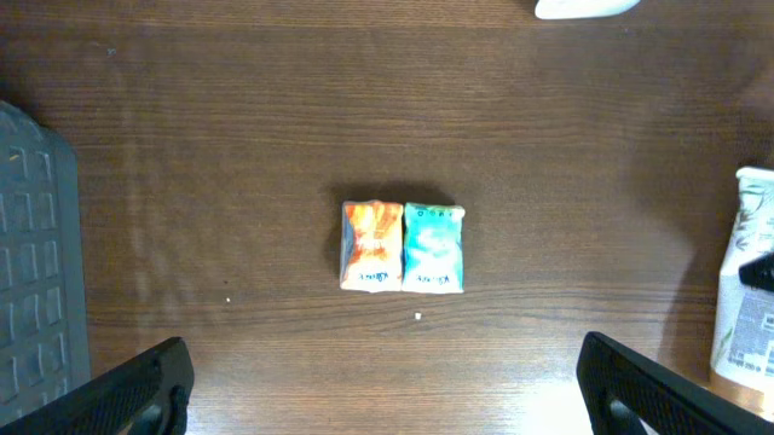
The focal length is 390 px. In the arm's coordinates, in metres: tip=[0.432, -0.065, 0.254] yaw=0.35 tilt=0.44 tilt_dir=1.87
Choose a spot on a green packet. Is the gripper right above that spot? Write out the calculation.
Green packet: pixel (433, 221)
Where the gripper would land: (379, 253)
Gap right in the image ≈ 0.044 m
Gap up in the image ≈ 0.028 m
Image right, in the arm's axes = (cos(yaw), sin(yaw)) = (cos(0.35), sin(0.35)) = (0.939, 0.343)
Image up, in the arm's axes = (-sin(yaw), cos(yaw)) = (-0.343, 0.939)
Move = gap right × image right + gap up × image up = 0.044 × (0.939, 0.343) + 0.028 × (-0.343, 0.939) = (0.032, 0.041) m
Goal = tip + move = (0.432, -0.065) + (0.032, 0.041) = (0.464, -0.024) m
Length of the move = √(0.032² + 0.041²) = 0.052 m
Lined up (within 0.02 m)? 0.052 ≥ 0.02, so no
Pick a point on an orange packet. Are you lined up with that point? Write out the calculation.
Orange packet: pixel (371, 231)
Where the gripper would land: (379, 253)
Gap right in the image ≈ -0.006 m
Gap up in the image ≈ 0.018 m
Image right, in the arm's axes = (cos(yaw), sin(yaw)) = (cos(0.35), sin(0.35)) = (0.939, 0.343)
Image up, in the arm's axes = (-sin(yaw), cos(yaw)) = (-0.343, 0.939)
Move = gap right × image right + gap up × image up = -0.006 × (0.939, 0.343) + 0.018 × (-0.343, 0.939) = (-0.012, 0.015) m
Goal = tip + move = (0.432, -0.065) + (-0.012, 0.015) = (0.420, -0.050) m
Length of the move = √((-0.012)² + 0.015²) = 0.019 m
Lined up (within 0.02 m)? 0.019 < 0.02, so yes
